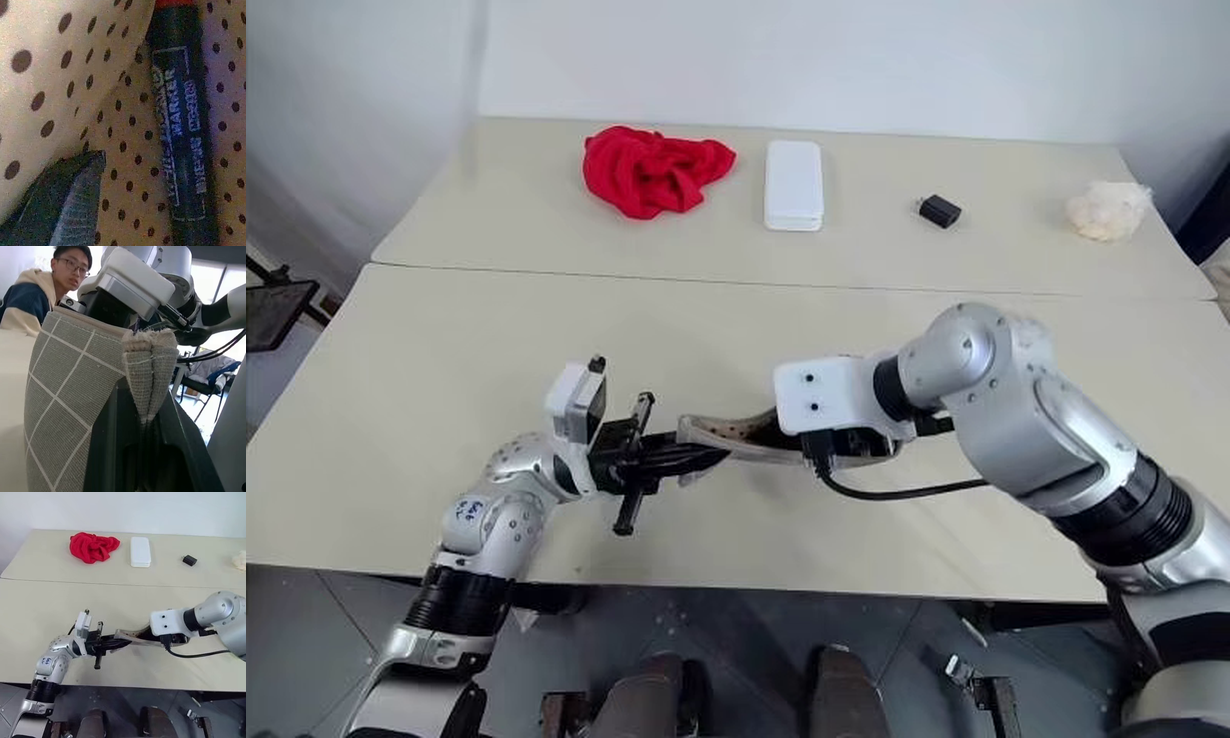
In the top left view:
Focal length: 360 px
Looking at this photo, is the spot at <163, 227> or the spot at <43, 162> farther from where the picture was taken?
The spot at <163, 227>.
What's the camera's distance to the markers located at <183, 210>?
Approx. 0.130 metres.
Find the distance between the spot at <189, 215> and the markers located at <183, 210>.
Approx. 0.003 metres.
Taking depth into account, what's the distance between the spot at <163, 227> and the spot at <181, 86>?
Approx. 0.056 metres.
